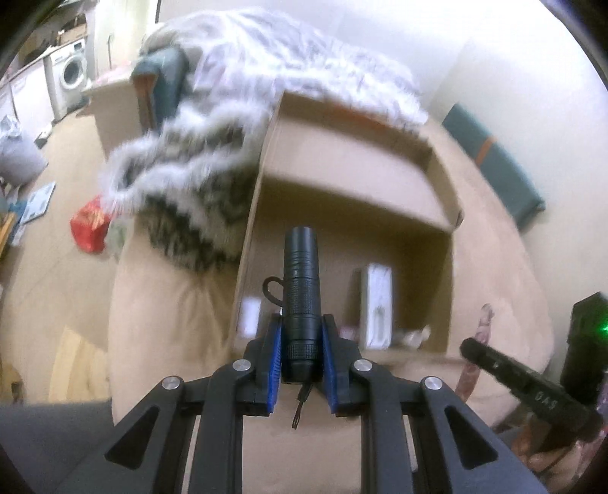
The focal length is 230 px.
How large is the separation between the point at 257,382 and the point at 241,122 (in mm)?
291

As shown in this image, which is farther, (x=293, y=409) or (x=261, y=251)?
(x=261, y=251)

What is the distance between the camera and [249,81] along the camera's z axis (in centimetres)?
37.9

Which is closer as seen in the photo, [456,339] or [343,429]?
[343,429]

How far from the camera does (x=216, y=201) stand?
0.907 feet

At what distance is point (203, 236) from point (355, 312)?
24.0 cm

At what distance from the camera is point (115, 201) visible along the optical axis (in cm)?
26.5

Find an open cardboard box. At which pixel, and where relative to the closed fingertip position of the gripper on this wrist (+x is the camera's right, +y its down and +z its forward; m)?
(342, 182), offset (0.048, -0.123, 0.130)

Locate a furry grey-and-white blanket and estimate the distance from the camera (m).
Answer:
(197,160), 0.276 m

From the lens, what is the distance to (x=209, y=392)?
0.06 metres

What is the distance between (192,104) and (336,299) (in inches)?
18.85

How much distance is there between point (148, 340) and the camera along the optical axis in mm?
242

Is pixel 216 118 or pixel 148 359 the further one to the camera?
pixel 216 118

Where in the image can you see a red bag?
[89,224]

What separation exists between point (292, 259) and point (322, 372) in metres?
0.06

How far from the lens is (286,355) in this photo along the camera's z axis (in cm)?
10.1

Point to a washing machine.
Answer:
[72,72]

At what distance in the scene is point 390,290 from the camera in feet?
1.09

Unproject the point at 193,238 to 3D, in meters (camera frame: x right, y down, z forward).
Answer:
(-0.141, -0.025, 0.282)

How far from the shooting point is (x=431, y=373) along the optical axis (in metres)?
0.33

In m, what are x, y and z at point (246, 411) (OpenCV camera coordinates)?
(-0.019, 0.052, 0.066)

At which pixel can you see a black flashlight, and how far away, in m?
[301,300], 0.111 m
